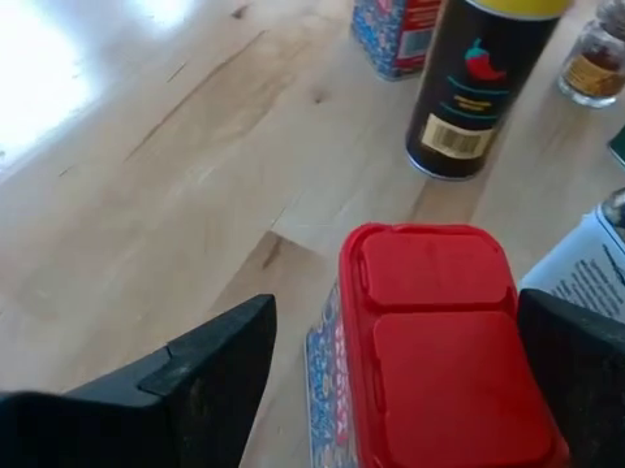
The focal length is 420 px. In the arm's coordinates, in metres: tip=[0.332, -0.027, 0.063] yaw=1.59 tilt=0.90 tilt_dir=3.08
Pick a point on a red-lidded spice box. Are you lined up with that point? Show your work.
Red-lidded spice box: at (435, 339)
Going straight down, the gripper lands at: (392, 311)
Offset right in the image ≈ 0.007 m
Offset up in the image ≈ -0.011 m
Image right, in the arm's axes = (cos(yaw), sin(yaw)) = (cos(1.59), sin(1.59)) = (-0.019, 1.000)
Image up, in the arm's axes = (-sin(yaw), cos(yaw)) = (-1.000, -0.019)
Move = offset right × image right + offset up × image up = 0.007 × (-0.019, 1.000) + (-0.011) × (-1.000, -0.019) = (0.011, 0.007) m
New position = tip + move = (0.332, -0.027) + (0.011, 0.007) = (0.343, -0.020) m
Distance to move = √(0.011² + 0.007²) = 0.013 m
Lined up (within 0.02 m)? 0.013 < 0.02, so yes
